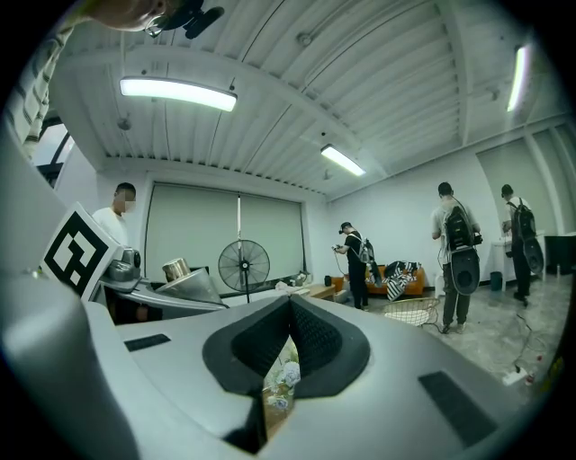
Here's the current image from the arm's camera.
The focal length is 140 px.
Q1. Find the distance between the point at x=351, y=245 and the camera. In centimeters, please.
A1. 211.9 centimeters

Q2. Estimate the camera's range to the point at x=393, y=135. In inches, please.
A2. 65.6 inches

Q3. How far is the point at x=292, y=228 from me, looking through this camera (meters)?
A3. 3.475 meters

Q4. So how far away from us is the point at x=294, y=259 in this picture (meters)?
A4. 3.342 meters

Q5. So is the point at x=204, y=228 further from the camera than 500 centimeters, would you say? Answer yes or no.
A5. No

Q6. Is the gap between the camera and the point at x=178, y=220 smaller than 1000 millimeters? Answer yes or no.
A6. No

